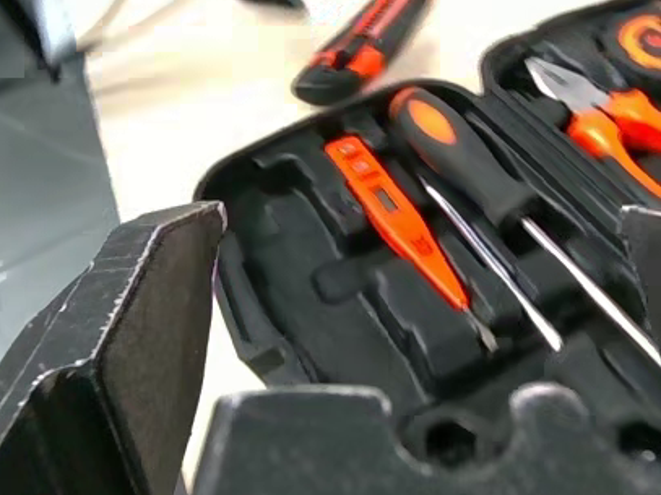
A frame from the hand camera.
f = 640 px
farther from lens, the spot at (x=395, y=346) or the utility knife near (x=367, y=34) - The utility knife near (x=367, y=34).
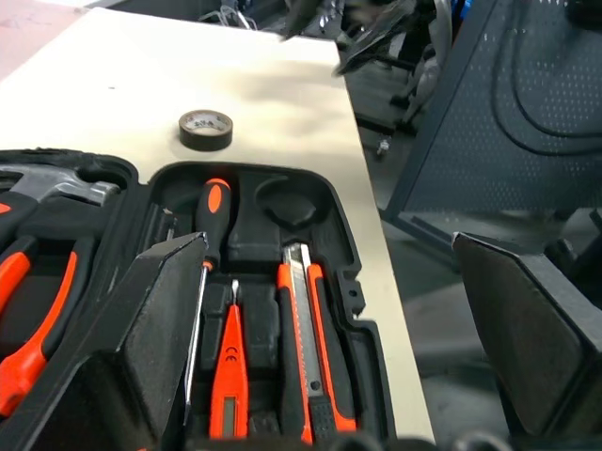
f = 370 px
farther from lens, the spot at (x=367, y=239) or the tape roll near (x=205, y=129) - The tape roll near (x=205, y=129).
